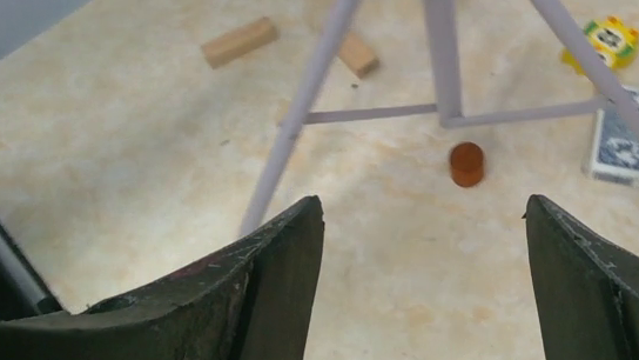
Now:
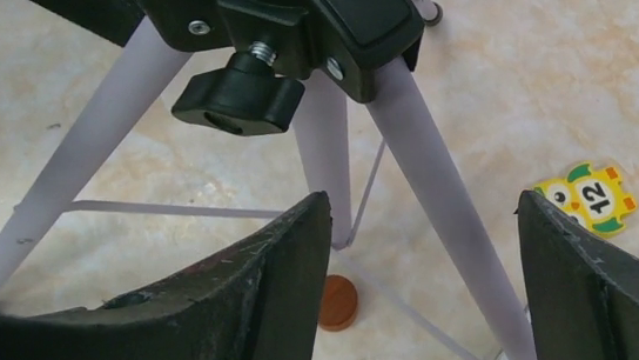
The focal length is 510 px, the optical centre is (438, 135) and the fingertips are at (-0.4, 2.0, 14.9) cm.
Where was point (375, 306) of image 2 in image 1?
[494, 161]
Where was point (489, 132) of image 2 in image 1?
[516, 32]
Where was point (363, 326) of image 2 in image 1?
[492, 175]
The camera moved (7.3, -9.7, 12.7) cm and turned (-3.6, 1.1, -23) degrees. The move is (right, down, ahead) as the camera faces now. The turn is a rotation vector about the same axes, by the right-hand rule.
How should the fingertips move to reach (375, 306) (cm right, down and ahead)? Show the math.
Match in image 1: (494, 161)
Lens distortion: small
Corrected for the turn = (494, 161) rotated by (3.6, -1.1, 23) degrees = (476, 148)
Shift in y = 148 − 306 = -158 px
Pixels from centre = 148 − 135 = 13 px
Depth = (focal length × move down − pixels from centre × move ahead) / shift = (510 × (-9.7) − 13 × 12.7) / (-158) = (-4947 − 165.1) / (-158) = -5112.1 / (-158) = 32.4 cm
Right of the camera = (x − centre x) × depth / focal length = (375 − 438) × 32.4 / 510 = -4.0 cm
Down from the camera = (y − centre y) × depth / focal length = (306 − 135) × 32.4 / 510 = 10.9 cm
Offset = (right, down, depth) − fingertips = (-4.0, 10.9, 32.4) − (-0.4, 2.0, 14.9) = (-3.6, 8.9, 17.5) cm
Would the fingertips close on that exact spot? no
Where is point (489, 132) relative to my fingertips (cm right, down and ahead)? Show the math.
Match in image 1: (516, 32)
Lens distortion: small
Corrected for the turn = (516, 32) rotated by (3.6, -1.1, 23) degrees = (548, 37)
Shift in y = 37 − 132 = -95 px
Pixels from centre = 37 − 135 = -98 px
Depth = (focal length × move down − pixels from centre × move ahead) / shift = (510 × (-9.7) − (-98) × 12.7) / (-95) = (-4947 − (-1244.6)) / (-95) = -3702.4 / (-95) = 39.0 cm
Right of the camera = (x − centre x) × depth / focal length = (489 − 438) × 39.0 / 510 = 3.9 cm
Down from the camera = (y − centre y) × depth / focal length = (132 − 135) × 39.0 / 510 = -0.2 cm
Offset = (right, down, depth) − fingertips = (3.9, -0.2, 39.0) − (-0.4, 2.0, 14.9) = (4.3, -2.2, 24.1) cm
Would the fingertips close on that exact spot? no
